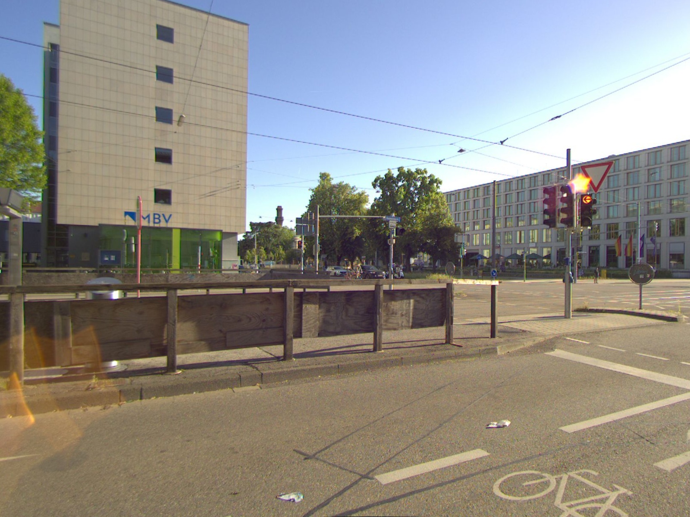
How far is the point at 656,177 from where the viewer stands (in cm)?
7345

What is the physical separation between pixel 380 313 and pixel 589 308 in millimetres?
9242

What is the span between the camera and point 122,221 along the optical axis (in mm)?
35714

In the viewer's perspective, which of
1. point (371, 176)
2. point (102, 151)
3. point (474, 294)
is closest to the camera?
point (474, 294)

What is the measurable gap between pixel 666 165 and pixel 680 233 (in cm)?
1211

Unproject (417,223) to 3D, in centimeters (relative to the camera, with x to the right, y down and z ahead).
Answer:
(1068, -485, 6140)

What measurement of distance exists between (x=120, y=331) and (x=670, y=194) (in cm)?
9032

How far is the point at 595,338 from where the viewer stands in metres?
8.00

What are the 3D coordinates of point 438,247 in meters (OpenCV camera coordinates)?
(13.29, -1.51, 59.34)

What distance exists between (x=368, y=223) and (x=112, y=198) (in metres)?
41.9

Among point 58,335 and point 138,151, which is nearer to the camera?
point 58,335

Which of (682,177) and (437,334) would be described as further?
(682,177)

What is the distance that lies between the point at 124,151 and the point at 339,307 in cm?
3560

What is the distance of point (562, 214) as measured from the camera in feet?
37.5

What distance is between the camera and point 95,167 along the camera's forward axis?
114 ft

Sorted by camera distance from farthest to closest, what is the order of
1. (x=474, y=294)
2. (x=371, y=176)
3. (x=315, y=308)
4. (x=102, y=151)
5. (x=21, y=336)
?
(x=371, y=176) > (x=102, y=151) > (x=474, y=294) > (x=315, y=308) > (x=21, y=336)

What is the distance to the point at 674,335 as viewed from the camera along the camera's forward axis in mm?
8226

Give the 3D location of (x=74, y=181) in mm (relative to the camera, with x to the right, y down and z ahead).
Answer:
(-20686, -5671, 34320)

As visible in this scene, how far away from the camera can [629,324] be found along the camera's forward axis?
9563 mm

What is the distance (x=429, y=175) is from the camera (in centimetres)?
6791

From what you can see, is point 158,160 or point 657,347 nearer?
point 657,347

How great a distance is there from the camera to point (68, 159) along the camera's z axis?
34160 mm

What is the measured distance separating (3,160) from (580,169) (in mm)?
31499
